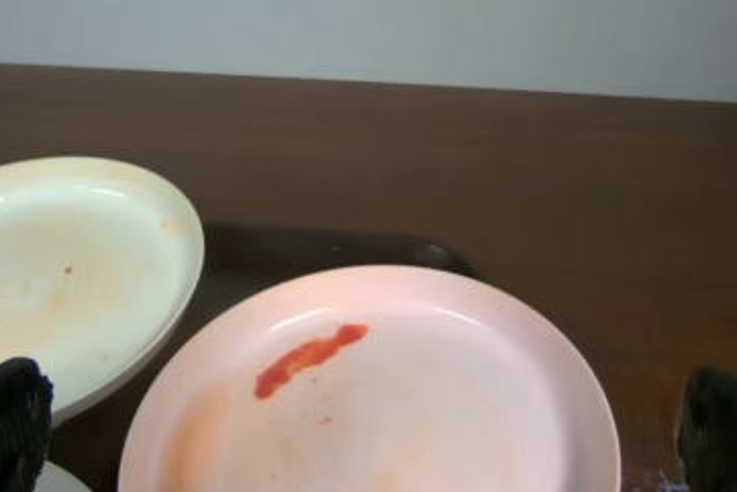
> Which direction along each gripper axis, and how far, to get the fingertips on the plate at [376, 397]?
Right 7 millimetres, then down 152 millimetres, then forward 153 millimetres
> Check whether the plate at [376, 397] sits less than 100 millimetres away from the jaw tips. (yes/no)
No
